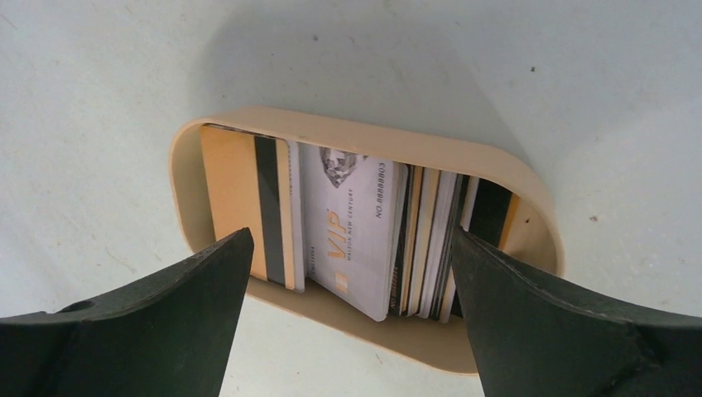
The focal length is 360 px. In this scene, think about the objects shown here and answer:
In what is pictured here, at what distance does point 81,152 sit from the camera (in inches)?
11.63

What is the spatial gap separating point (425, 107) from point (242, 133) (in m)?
0.087

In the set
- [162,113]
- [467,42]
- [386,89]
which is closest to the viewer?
[467,42]

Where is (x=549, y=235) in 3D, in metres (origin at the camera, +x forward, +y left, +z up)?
(0.143, -0.079, -0.015)

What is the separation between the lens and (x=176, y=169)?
0.619 ft

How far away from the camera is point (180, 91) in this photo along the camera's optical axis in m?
0.223

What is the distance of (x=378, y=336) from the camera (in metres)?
0.177

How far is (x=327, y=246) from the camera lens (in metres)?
0.183

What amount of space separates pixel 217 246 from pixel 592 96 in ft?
0.493

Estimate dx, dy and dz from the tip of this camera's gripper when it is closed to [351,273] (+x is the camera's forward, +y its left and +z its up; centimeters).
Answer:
(2.8, 0.0, -2.0)

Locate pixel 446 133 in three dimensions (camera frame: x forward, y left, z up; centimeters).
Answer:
(16.5, -4.3, 3.0)

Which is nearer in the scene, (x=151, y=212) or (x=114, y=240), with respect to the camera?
(x=151, y=212)

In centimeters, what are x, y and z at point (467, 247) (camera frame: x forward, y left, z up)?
(13.1, -4.1, -1.8)

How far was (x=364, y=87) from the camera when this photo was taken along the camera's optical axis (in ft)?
0.567

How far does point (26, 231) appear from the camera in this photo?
1.321ft

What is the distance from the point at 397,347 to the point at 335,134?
0.347ft

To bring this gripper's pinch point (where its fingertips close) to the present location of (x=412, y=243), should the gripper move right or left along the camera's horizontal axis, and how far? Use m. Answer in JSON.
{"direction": "right", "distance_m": 0.028}

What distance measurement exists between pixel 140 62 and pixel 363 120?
157mm

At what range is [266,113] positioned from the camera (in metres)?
0.177

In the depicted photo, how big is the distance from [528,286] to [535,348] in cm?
1.4

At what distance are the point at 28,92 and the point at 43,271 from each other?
0.247 metres

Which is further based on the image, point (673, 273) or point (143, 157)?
point (143, 157)

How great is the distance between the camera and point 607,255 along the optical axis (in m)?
0.156

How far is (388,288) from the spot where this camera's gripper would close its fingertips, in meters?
0.038

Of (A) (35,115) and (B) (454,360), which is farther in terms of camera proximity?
(A) (35,115)

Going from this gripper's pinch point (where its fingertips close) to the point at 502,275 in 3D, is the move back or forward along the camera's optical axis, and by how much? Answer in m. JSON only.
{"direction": "back", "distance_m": 0.050}

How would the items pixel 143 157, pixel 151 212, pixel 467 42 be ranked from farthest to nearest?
pixel 151 212
pixel 143 157
pixel 467 42
